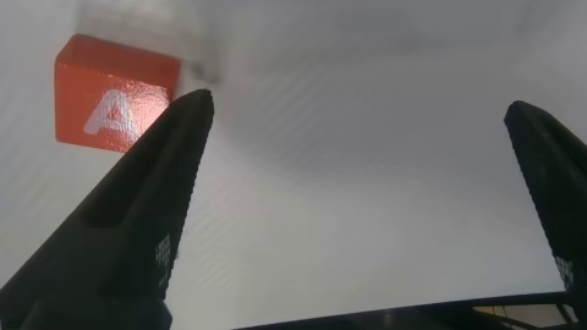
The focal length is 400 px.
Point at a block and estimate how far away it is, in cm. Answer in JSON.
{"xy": [115, 80], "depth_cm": 10.6}
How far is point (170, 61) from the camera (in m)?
0.12
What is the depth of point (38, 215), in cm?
15.1
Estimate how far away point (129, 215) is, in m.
0.08
